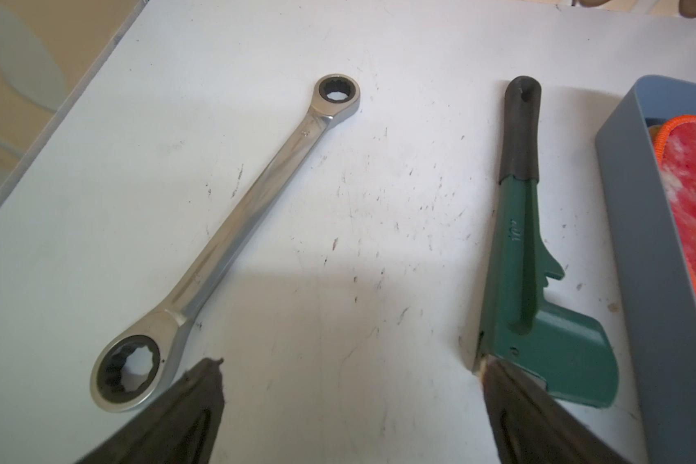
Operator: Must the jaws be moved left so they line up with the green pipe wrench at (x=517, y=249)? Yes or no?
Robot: No.
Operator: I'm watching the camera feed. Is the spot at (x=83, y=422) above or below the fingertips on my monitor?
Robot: In the 2D image, the spot at (x=83, y=422) is below the fingertips.
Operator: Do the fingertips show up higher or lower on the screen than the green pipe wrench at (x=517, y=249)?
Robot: In the picture, the fingertips appear lower than the green pipe wrench at (x=517, y=249).
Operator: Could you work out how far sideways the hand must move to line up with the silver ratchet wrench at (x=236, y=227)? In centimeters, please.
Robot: Close to 7.1 cm left.
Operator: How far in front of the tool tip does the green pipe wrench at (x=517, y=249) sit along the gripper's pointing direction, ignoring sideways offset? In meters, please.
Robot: 0.072 m in the pointing direction.
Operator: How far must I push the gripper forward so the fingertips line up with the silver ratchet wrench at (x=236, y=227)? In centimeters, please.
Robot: Approx. 8.1 cm.
